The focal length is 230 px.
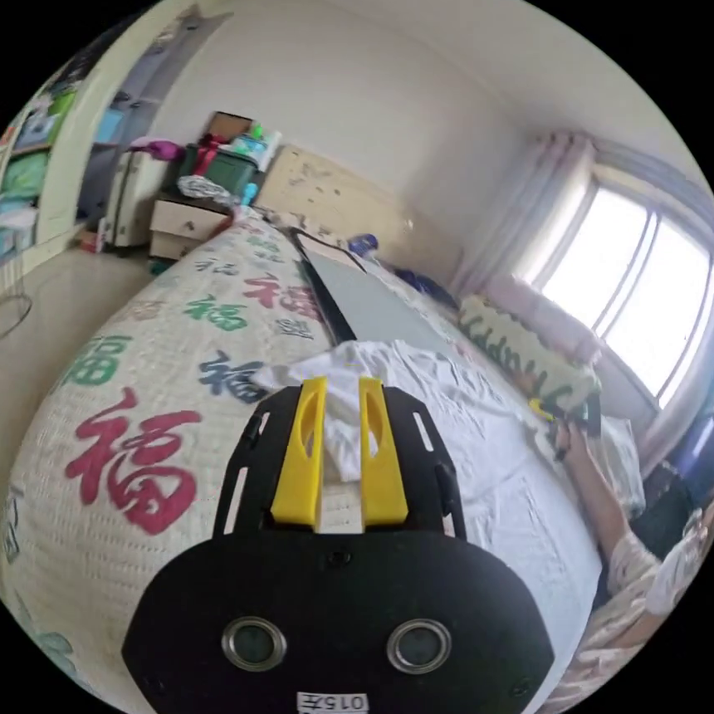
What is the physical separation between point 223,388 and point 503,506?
372mm

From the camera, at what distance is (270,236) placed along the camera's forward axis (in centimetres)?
96.5

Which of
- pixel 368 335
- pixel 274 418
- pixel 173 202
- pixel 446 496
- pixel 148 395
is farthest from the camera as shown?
pixel 173 202

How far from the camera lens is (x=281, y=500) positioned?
0.195 ft

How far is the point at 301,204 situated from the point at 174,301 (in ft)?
5.20

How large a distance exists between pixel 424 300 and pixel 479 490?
54.76 inches

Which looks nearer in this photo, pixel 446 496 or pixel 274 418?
pixel 446 496

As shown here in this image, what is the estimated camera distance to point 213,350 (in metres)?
0.24

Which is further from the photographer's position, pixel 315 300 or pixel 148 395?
pixel 315 300

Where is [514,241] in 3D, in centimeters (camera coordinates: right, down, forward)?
(128.4, -95.6, 152.9)

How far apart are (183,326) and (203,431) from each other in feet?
0.54

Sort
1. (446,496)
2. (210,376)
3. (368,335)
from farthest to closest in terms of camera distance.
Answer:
(368,335) → (210,376) → (446,496)

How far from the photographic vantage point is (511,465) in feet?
1.07

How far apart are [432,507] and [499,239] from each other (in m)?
2.27

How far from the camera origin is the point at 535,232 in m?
1.36

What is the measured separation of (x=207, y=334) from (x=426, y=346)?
511 mm

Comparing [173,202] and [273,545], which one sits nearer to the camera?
[273,545]

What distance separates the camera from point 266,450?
75 millimetres

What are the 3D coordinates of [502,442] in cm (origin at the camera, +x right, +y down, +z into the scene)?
(27.7, 15.7, 37.2)

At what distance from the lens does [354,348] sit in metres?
0.36

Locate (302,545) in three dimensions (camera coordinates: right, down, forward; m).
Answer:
(-0.013, 0.045, 0.043)

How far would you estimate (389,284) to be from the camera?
4.179ft

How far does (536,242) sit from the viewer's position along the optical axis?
1.36m
